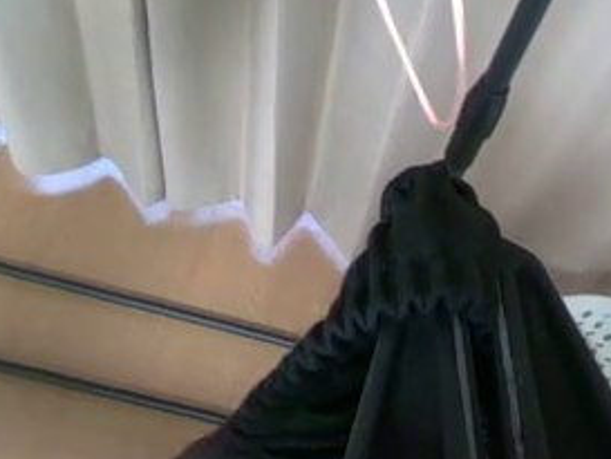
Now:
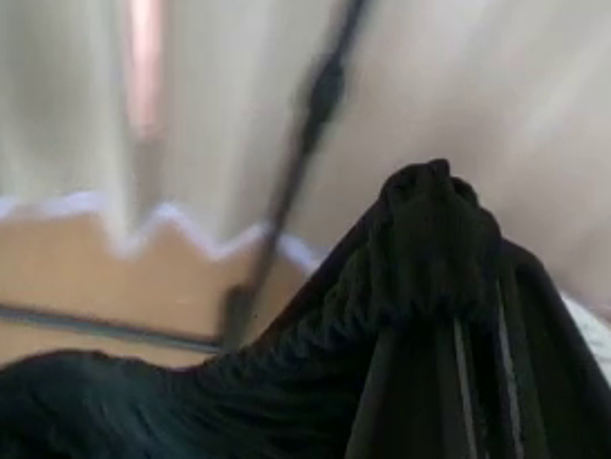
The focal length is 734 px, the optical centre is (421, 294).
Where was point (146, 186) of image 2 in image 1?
[292, 198]
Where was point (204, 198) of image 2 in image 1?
[345, 211]
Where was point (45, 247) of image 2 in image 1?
[197, 249]
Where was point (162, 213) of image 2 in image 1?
[302, 224]
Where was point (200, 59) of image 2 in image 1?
[354, 81]
